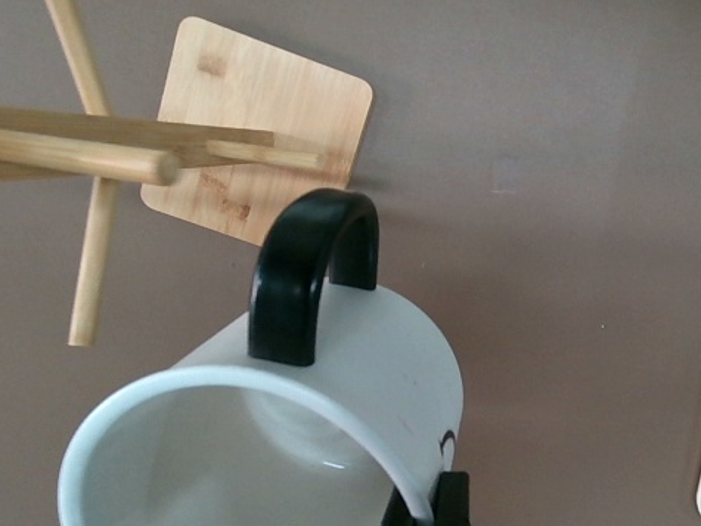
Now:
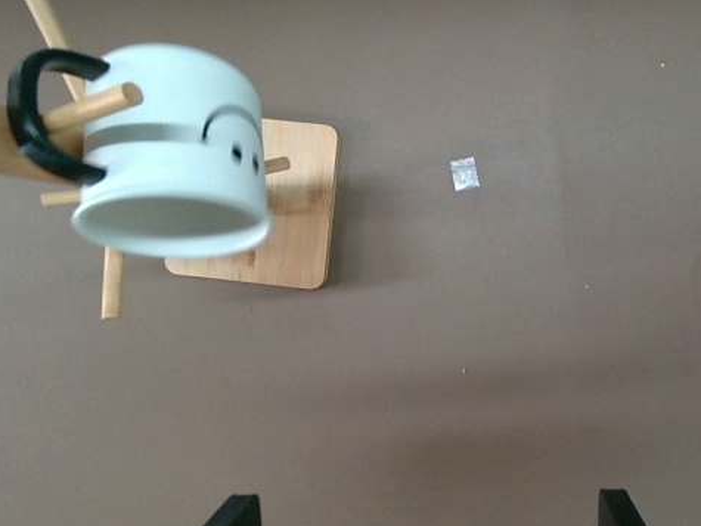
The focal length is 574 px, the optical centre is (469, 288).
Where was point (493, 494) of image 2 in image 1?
hidden
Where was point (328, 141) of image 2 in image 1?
[360, 99]
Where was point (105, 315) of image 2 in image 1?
[74, 342]
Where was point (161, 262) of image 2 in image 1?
[136, 189]
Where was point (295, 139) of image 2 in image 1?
[322, 86]
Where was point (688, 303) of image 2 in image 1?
[699, 366]
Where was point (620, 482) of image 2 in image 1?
[580, 517]
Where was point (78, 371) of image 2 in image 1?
[22, 287]
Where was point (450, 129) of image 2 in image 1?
[503, 119]
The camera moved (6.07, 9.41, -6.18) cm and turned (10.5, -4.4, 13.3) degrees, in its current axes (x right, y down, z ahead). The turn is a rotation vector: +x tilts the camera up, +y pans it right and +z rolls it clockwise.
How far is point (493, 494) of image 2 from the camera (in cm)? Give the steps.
Match in image 1: hidden, so can't triangulate
Estimated depth: about 57.0 cm
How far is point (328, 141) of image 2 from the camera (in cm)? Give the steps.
Match in image 1: (360, 99)
Lens distortion: small
With the camera's turn undone = (360, 99) rotated by (-10.5, 4.4, -13.3) degrees = (382, 234)
Parallax in y = 234 - 141 = 93 px
Pixels from centre = 234 - 288 = -54 px
Depth = (focal length * move down - pixels from centre * move ahead) / parallax = (574 * 9.41 - (-54) * (-6.18)) / 93 = (5401.34 - 333.72) / 93 = 5067.62 / 93 = 54.5 cm
